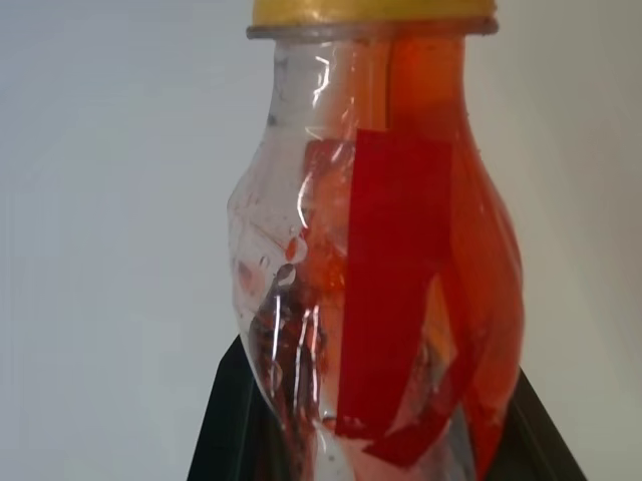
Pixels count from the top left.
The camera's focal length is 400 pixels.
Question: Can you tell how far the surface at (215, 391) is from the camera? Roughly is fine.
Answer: Roughly 6 centimetres.

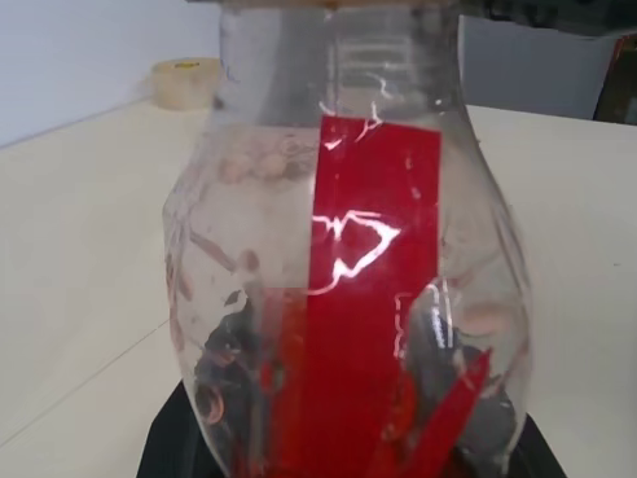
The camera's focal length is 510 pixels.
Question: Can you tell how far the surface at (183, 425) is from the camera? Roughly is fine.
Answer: Roughly 7 centimetres.

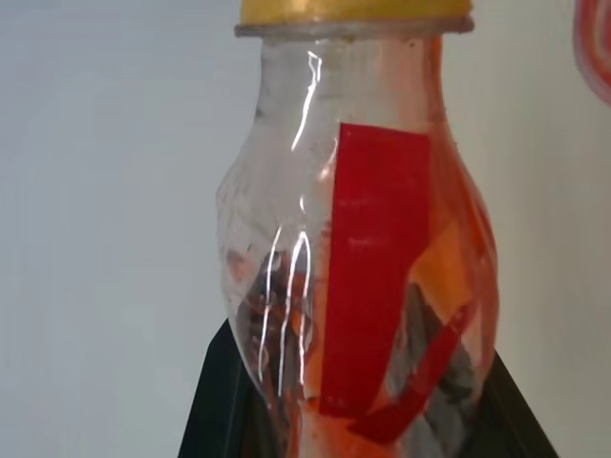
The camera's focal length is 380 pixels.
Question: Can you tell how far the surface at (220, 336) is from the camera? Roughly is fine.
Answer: Roughly 7 centimetres.

